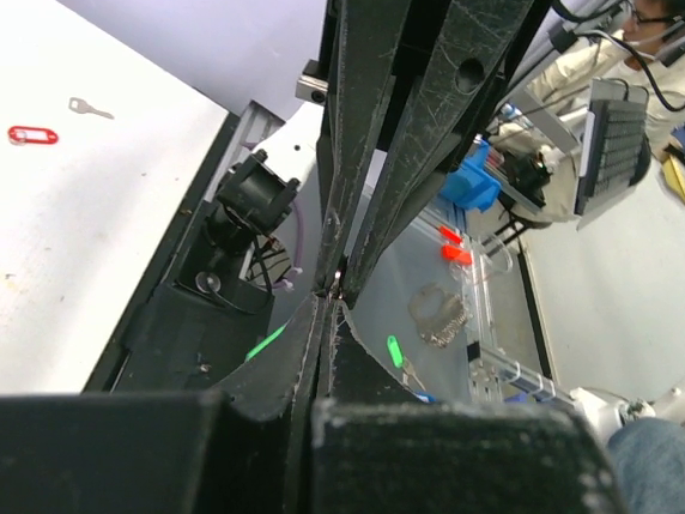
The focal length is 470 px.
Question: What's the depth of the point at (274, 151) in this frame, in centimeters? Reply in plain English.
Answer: The camera is 50.2 cm from the point at (274, 151).

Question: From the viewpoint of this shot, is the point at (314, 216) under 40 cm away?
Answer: Nope

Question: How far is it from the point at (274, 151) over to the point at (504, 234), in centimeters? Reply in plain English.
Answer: Straight line: 177.9 cm.

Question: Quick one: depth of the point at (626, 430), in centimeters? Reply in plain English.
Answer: About 77.5 cm from the camera.

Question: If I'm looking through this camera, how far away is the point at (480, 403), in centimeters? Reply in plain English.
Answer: That's 76.1 cm.

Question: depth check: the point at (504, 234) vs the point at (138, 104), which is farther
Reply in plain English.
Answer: The point at (504, 234) is the more distant one.

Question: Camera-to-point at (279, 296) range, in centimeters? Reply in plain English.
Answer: The camera is 63.1 cm from the point at (279, 296).

